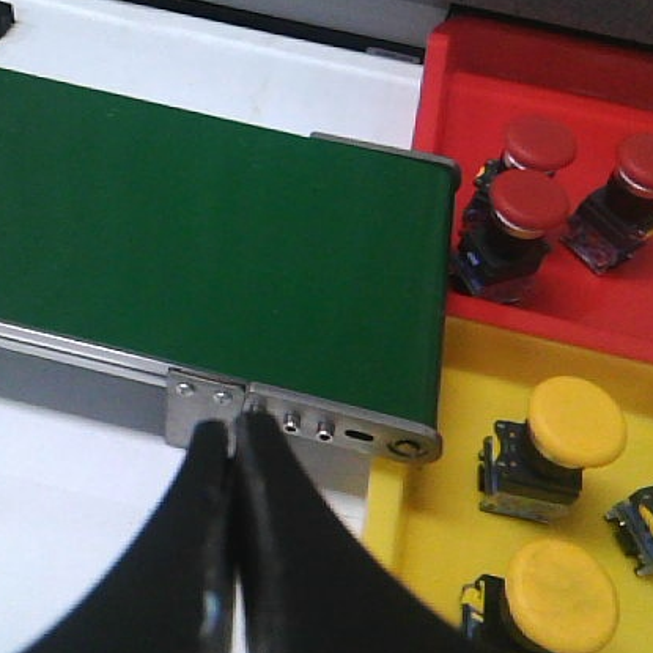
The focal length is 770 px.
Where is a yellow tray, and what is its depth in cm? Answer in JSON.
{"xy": [430, 535], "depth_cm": 34.8}
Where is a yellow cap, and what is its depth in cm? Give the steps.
Location: (559, 592)
Edges: (524, 634), (595, 563)
Span in the image = √((595 - 524)² + (634 - 563)²) = 100 px
Actual span ≈ 3.5 cm
Distance = focal length · actual span / span in the image = 770 · 3.5 / 100 = 26.9 cm
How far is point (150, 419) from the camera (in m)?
0.376
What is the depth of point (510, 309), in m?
0.388
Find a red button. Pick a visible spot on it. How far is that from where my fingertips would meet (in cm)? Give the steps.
Where the fingertips would meet: at (247, 479), depth ≈ 11.7 cm
Red button: at (538, 142), depth ≈ 39.8 cm
Forward = object depth - fingertip depth = 39.8 - 11.7 = 28.1 cm
Right of the fingertips ≈ 15.6 cm
Down from the fingertips ≈ -9.5 cm
Straight-line distance = √(forward² + right² + down²) = √(28.1² + 15.6² + (-9.5)²) = 33.5 cm
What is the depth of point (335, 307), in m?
0.337
